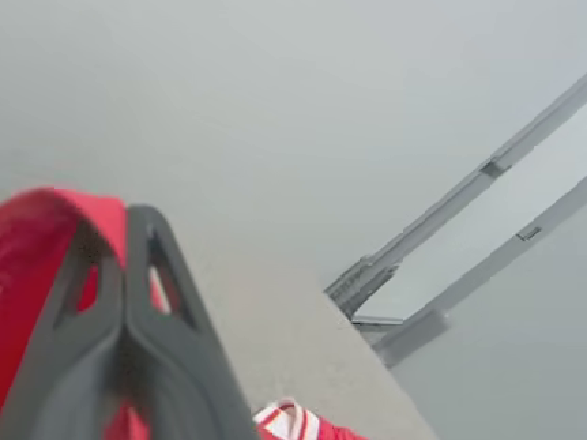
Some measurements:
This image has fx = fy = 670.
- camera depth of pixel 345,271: 4.7 feet.
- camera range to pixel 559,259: 4.3 feet.
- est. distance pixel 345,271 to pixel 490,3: 2.1 feet.
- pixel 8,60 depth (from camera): 2.0 feet.
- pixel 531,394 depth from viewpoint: 4.2 feet.
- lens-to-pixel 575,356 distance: 4.1 feet.
